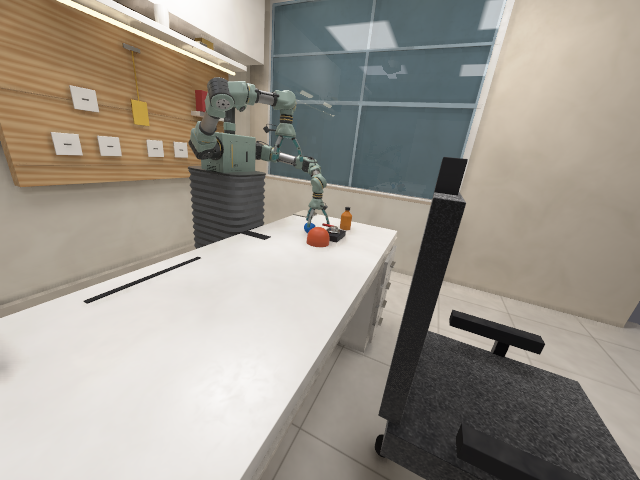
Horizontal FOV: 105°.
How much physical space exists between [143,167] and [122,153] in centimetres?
18.5

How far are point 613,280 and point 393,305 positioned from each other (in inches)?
76.51

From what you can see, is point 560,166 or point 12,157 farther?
point 560,166

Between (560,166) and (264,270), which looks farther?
(560,166)

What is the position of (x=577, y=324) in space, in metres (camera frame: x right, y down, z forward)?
(2.325, 0.763, 2.233)

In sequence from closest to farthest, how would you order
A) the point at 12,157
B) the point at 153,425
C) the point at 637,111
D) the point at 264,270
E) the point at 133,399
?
the point at 153,425 < the point at 133,399 < the point at 264,270 < the point at 12,157 < the point at 637,111

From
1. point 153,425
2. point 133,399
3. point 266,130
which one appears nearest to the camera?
point 153,425

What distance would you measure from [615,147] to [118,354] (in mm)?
3293

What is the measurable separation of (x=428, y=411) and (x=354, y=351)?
3.171 feet

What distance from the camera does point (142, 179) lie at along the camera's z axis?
7.159 ft

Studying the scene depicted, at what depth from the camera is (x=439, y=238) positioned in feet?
1.678

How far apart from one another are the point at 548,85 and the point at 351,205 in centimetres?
194.2

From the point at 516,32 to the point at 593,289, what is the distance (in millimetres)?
2339

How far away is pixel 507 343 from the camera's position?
0.930m

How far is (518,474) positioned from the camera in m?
0.504

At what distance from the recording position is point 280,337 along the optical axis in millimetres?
672

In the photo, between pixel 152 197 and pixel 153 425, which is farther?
pixel 152 197

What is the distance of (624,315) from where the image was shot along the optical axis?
2217 mm

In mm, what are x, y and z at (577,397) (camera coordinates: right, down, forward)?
(869, 531, 834)

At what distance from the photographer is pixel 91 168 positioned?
72.62 inches

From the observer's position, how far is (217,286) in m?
0.876

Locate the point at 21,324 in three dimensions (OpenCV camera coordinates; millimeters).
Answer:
(-757, 214, 627)

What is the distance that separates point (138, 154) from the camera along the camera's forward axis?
83.00 inches
